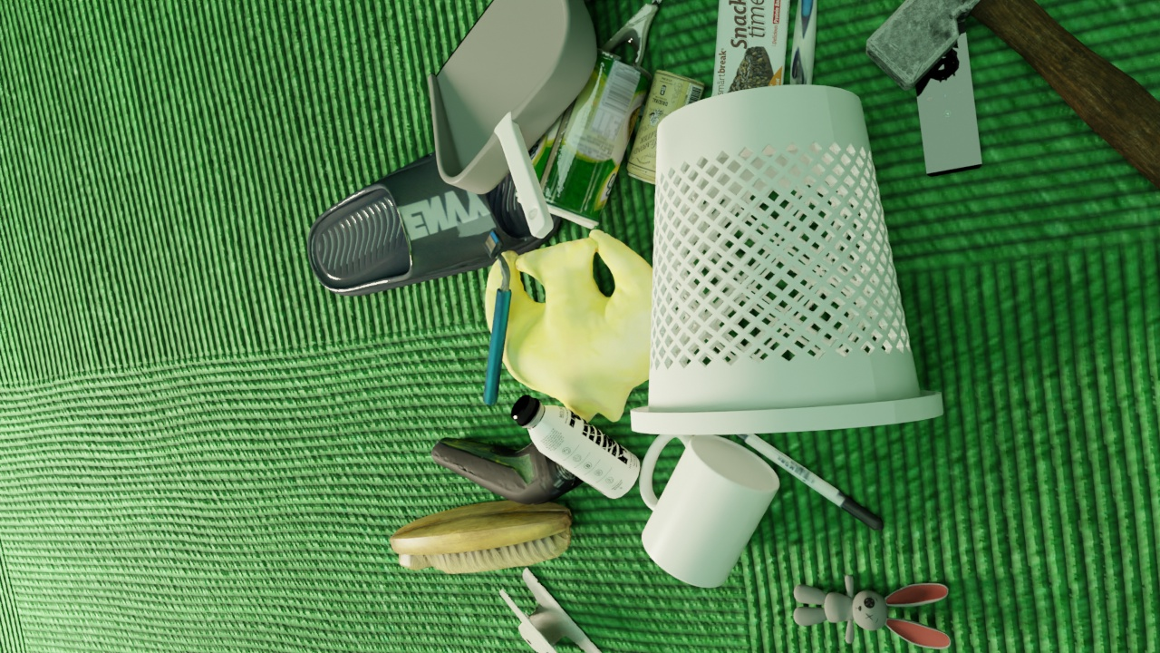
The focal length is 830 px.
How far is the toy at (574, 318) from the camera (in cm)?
66.7
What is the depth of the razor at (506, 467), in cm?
72.8
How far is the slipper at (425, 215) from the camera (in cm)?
70.9
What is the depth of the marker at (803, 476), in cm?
63.9
